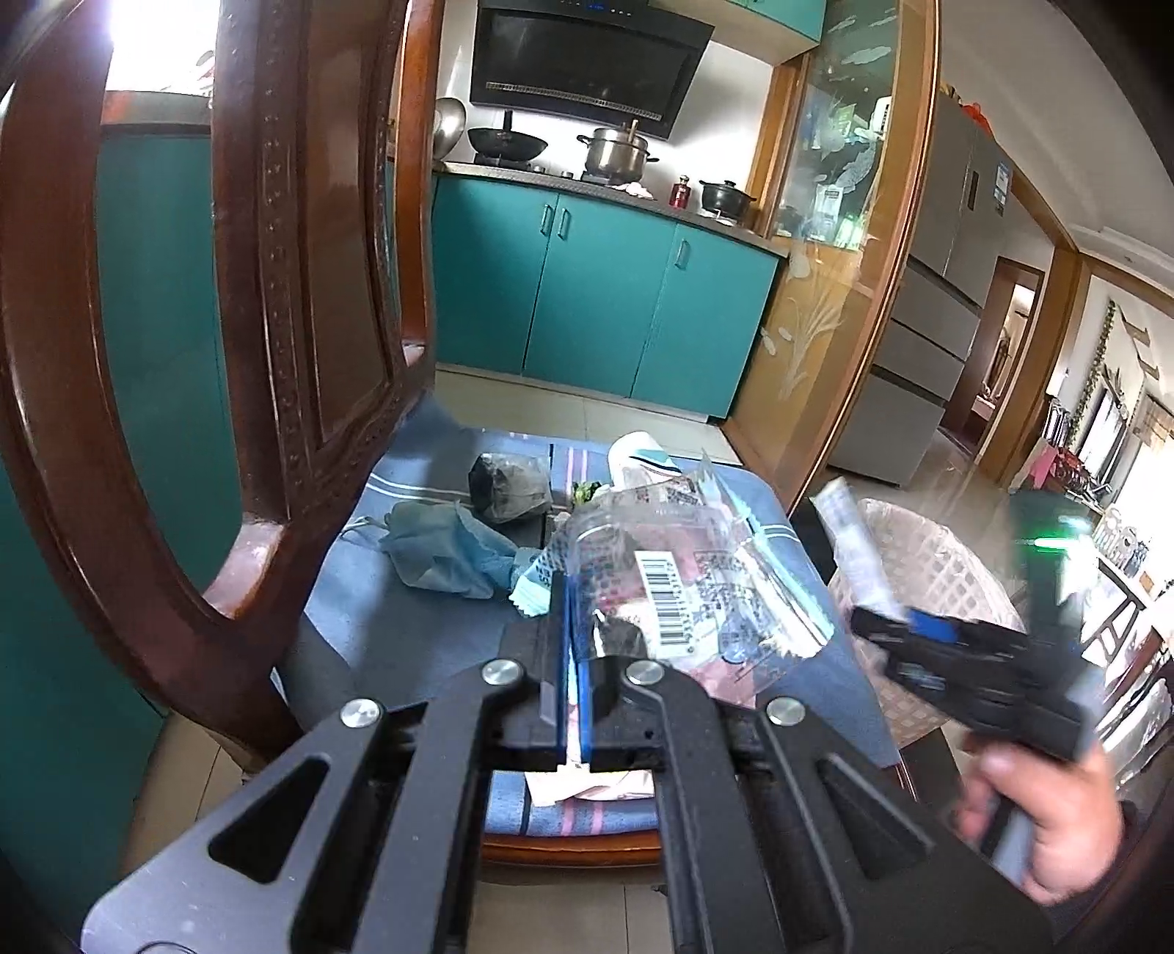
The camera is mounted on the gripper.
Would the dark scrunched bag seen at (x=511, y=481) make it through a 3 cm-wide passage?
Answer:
No
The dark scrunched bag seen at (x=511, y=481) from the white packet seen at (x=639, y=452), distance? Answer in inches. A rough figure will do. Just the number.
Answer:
5
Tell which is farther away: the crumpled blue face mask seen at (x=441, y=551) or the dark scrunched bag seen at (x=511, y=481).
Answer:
dark scrunched bag
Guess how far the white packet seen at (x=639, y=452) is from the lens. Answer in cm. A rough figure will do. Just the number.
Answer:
42
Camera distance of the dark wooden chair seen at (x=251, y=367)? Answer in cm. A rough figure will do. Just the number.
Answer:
16
